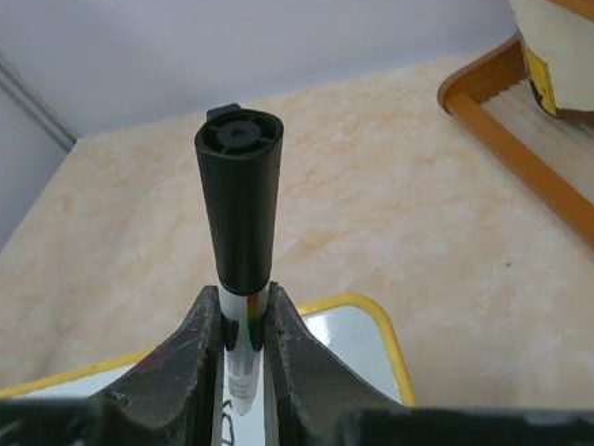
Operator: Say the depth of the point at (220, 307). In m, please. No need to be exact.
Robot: 0.13 metres.
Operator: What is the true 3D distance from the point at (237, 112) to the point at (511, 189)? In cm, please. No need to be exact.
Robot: 41 centimetres.
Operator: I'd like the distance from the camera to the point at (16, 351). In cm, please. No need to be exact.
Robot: 62 centimetres.
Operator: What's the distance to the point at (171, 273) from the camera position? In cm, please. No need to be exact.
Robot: 57 centimetres.
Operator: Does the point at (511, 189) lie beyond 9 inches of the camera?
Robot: Yes.
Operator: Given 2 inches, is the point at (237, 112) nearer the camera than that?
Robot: No.
